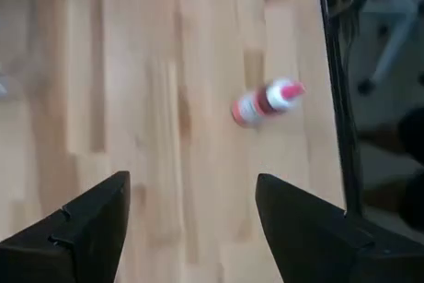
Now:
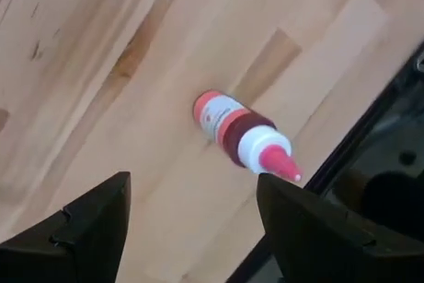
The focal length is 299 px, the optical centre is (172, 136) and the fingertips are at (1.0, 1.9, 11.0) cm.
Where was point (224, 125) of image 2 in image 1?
[256, 104]
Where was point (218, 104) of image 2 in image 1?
[244, 101]
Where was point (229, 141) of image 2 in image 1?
[264, 107]
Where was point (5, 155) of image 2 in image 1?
[155, 213]
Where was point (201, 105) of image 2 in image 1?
[237, 111]
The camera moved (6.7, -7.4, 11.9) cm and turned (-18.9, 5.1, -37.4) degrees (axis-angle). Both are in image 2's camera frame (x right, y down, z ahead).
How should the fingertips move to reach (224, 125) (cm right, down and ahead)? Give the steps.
In image 1: (256, 104)
Lens distortion: small
Corrected for the turn = (256, 104) rotated by (18.9, -5.1, 37.4) degrees = (268, 60)
Disparity in y = 60 − 125 = -65 px
Pixels from centre = 60 − 136 = -76 px
Depth = (focal length × move down − pixels from centre × move ahead) / disparity = (299 × (-7.4) − (-76) × 11.9) / (-65) = (-2212.6 − (-904.4)) / (-65) = -1308.2 / (-65) = 20.1 cm
Right of the camera = (x − centre x) × depth / focal length = (224 − 172) × 20.1 / 299 = 3.5 cm
Down from the camera = (y − centre y) × depth / focal length = (125 − 136) × 20.1 / 299 = -0.7 cm
Offset = (right, down, depth) − fingertips = (3.5, -0.7, 20.1) − (1.0, 1.9, 11.0) = (2.5, -2.6, 9.1) cm
Between the fingers? no
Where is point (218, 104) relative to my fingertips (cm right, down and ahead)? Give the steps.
In image 1: (244, 101)
Lens distortion: small
Corrected for the turn = (244, 101) rotated by (18.9, -5.1, 37.4) degrees = (261, 50)
Disparity in y = 50 − 104 = -54 px
Pixels from centre = 50 − 136 = -86 px
Depth = (focal length × move down − pixels from centre × move ahead) / disparity = (299 × (-7.4) − (-86) × 11.9) / (-54) = (-2212.6 − (-1023.4)) / (-54) = -1189.2 / (-54) = 22.0 cm
Right of the camera = (x − centre x) × depth / focal length = (218 − 172) × 22.0 / 299 = 3.4 cm
Down from the camera = (y − centre y) × depth / focal length = (104 − 136) × 22.0 / 299 = -2.4 cm
Offset = (right, down, depth) − fingertips = (3.4, -2.4, 22.0) − (1.0, 1.9, 11.0) = (2.4, -4.3, 11.0) cm
Between the fingers? no
